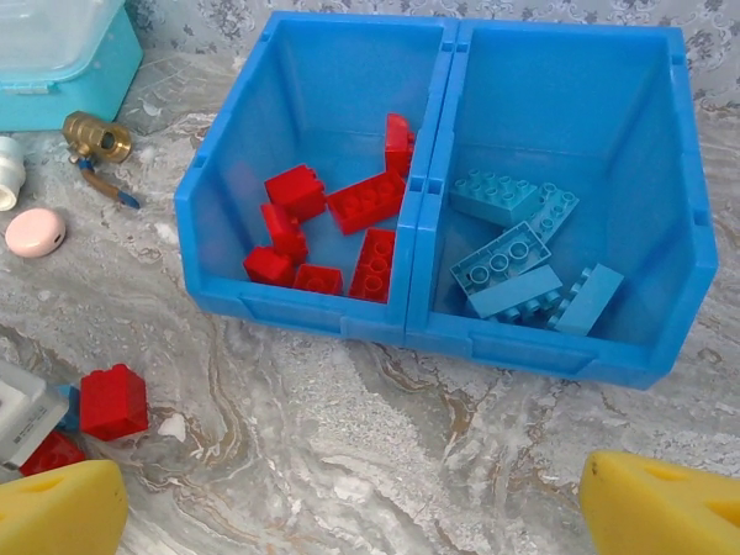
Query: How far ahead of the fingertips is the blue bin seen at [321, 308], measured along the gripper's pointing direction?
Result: Still 21 centimetres.
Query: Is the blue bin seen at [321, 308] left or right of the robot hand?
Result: Looks like left.
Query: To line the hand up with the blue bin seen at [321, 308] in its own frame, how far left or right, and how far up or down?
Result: Shift 2 centimetres to the left and 7 centimetres down.
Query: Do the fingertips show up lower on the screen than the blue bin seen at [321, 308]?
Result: Yes.
